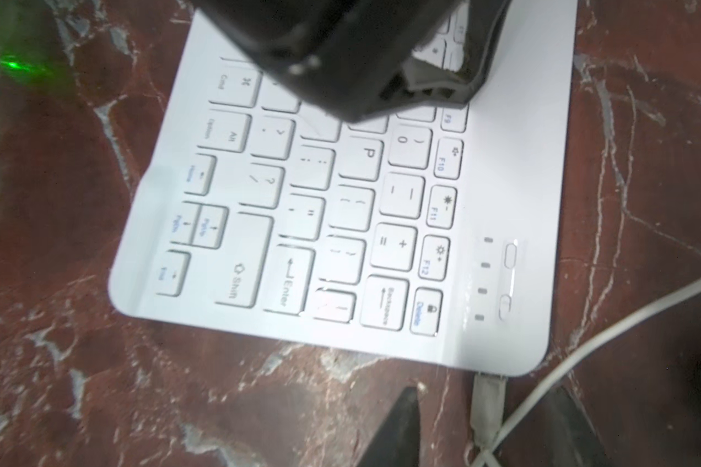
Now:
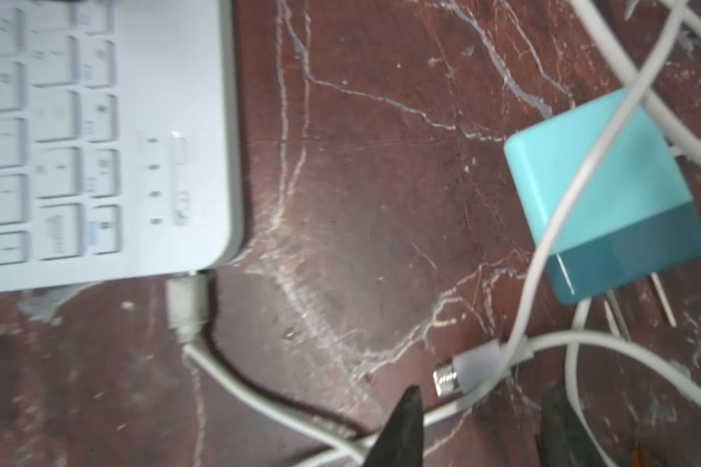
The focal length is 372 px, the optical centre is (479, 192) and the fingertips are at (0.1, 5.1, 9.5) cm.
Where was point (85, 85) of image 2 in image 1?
[433, 173]
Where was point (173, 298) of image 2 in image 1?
[480, 397]
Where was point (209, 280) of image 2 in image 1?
[504, 384]
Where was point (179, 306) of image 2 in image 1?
[486, 408]
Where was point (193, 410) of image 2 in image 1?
out of view
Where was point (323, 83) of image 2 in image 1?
[637, 220]
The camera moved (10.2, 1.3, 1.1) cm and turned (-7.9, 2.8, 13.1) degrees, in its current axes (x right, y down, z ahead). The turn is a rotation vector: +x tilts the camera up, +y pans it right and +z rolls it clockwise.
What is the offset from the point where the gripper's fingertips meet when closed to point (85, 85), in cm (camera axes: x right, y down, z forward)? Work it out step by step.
Same point in image 1: (433, 173)
Lens distortion: small
With the camera's turn undone = (433, 173) rotated by (7.9, -2.8, -13.1) degrees = (405, 134)
Parallax in x = 405 - 85 = 320 px
Pixels from centre = 405 - 479 = -74 px
Depth = (focal length × move right - pixels from centre × move ahead) / parallax = (372 × 10.2 - (-74) × 1.1) / 320 = (3794.4 - (-81.4)) / 320 = 3875.8 / 320 = 12.1 cm
Right of the camera ≈ -12.9 cm
Down from the camera ≈ -3.3 cm
Offset = (right, down, depth) - fingertips = (-12.9, -3.3, 12.1) - (0.1, 5.1, 9.5) = (-13.0, -8.4, 2.6) cm
Between the fingers? no
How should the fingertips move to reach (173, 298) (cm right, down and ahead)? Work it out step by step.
Same point in image 1: (480, 397)
Lens distortion: small
With the camera's turn undone = (480, 397) rotated by (7.9, -2.8, -13.1) degrees = (500, 331)
Parallax in x = 500 - 173 = 327 px
Pixels from centre = 500 - 479 = 21 px
Depth = (focal length × move right - pixels from centre × move ahead) / parallax = (372 × 10.2 - 21 × 1.1) / 327 = (3794.4 - 23.1) / 327 = 3771.3 / 327 = 11.5 cm
Right of the camera ≈ -9.5 cm
Down from the camera ≈ 3.1 cm
Offset = (right, down, depth) - fingertips = (-9.5, 3.1, 11.5) - (0.1, 5.1, 9.5) = (-9.6, -2.0, 2.0) cm
Between the fingers? no
